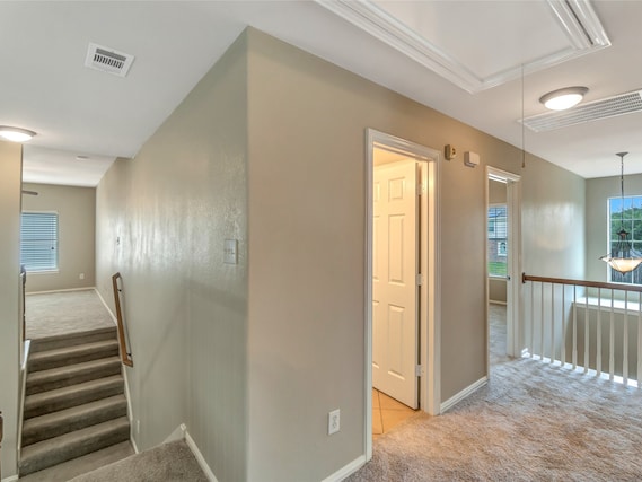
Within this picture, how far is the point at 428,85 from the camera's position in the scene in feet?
6.75

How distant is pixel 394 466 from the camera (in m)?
1.95

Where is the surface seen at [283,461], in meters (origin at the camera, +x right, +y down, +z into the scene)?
(-0.19, 1.13, 1.64)

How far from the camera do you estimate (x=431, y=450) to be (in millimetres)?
2077

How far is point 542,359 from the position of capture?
11.8ft

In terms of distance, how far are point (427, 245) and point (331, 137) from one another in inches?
48.9

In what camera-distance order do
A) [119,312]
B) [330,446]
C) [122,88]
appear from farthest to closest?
1. [119,312]
2. [122,88]
3. [330,446]

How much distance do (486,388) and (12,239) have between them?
4.99m

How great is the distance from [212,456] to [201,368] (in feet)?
1.67

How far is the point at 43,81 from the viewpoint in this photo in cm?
211

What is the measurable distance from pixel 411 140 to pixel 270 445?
208cm

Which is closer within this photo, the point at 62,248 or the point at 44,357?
the point at 44,357

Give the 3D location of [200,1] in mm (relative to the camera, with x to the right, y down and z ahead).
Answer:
(-515, -1028, 1382)

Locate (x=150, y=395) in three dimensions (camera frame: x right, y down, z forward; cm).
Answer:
(-177, 161, 338)

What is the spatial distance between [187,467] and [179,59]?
2489mm

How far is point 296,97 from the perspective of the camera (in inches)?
65.4

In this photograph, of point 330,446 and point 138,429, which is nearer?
point 330,446

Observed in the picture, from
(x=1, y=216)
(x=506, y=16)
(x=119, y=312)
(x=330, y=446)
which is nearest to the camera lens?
(x=506, y=16)

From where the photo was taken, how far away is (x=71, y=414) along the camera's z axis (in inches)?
169

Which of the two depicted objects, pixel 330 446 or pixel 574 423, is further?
pixel 574 423

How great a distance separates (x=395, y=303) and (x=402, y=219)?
750 millimetres

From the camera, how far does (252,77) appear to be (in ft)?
4.99

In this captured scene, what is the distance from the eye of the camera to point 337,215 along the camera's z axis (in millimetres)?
1842
